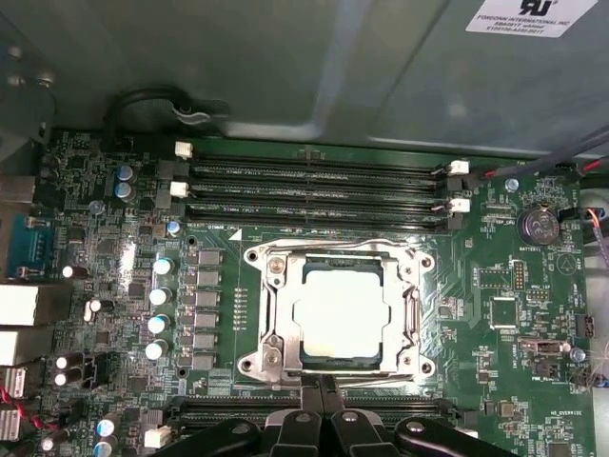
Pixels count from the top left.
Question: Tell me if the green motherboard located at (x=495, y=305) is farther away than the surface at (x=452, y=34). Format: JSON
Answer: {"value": true}

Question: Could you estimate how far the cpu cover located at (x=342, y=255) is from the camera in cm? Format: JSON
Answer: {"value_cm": 19.8}

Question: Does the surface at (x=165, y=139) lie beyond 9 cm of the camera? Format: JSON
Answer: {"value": true}

